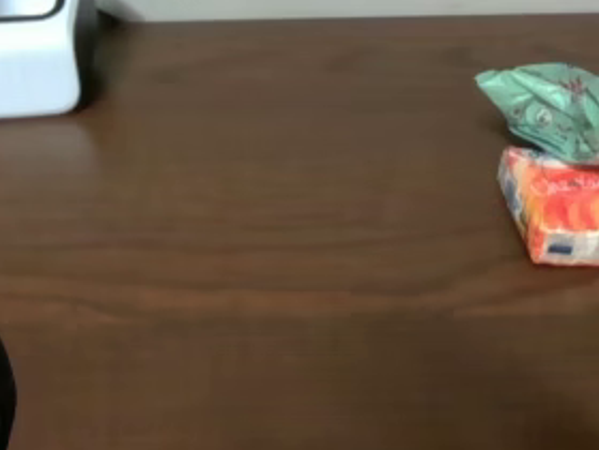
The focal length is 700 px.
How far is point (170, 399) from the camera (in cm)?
28.4
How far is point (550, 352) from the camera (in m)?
0.302
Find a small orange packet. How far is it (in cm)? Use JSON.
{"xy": [576, 221], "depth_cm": 33.5}
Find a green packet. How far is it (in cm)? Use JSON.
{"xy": [576, 112], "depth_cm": 37.6}
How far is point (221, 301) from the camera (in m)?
0.330
